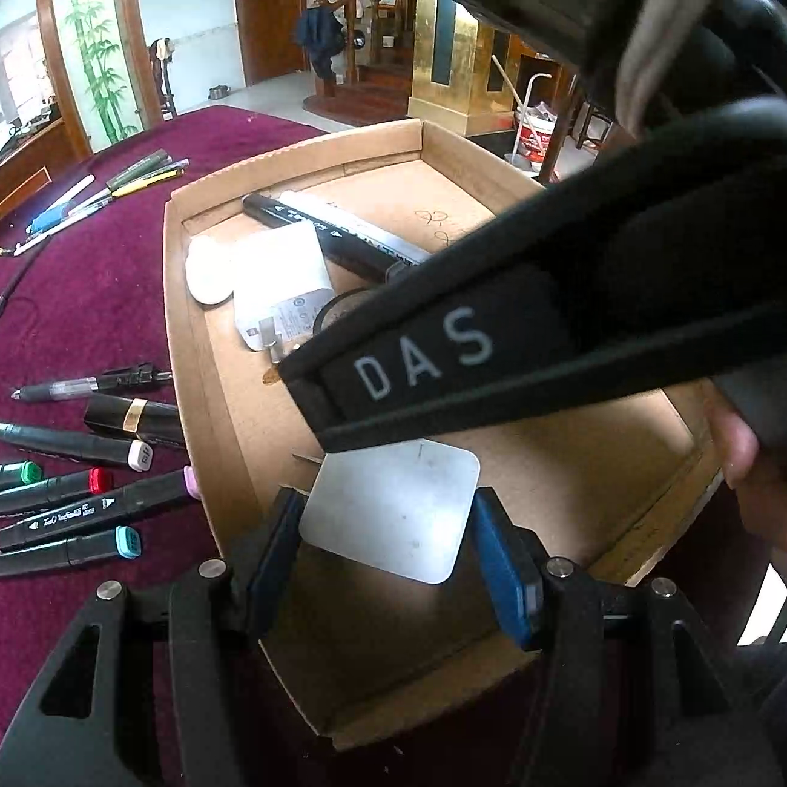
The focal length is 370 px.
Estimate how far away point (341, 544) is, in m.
0.107
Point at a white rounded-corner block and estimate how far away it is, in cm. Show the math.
Position in the image: (391, 508)
Edge pixels: (316, 478), (466, 523)
Apparent size = √((466 - 316)² + (523 - 478)²) = 157 px
Physical size ≈ 4.9 cm
Depth = focal length · physical size / apparent size = 370 · 4.9 / 157 = 11.5 cm
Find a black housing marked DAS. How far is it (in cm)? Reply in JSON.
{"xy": [464, 351], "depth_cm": 4.3}
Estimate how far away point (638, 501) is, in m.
0.130
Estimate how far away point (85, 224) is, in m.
0.268
